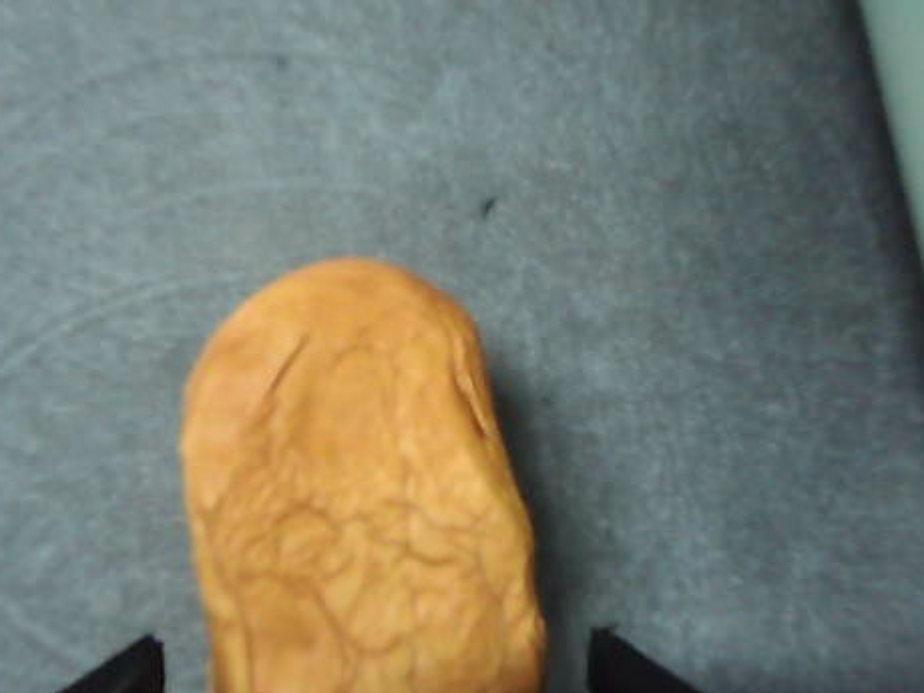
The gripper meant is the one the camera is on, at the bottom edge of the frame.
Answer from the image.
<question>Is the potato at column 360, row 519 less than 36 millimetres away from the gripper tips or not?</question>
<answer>Yes</answer>
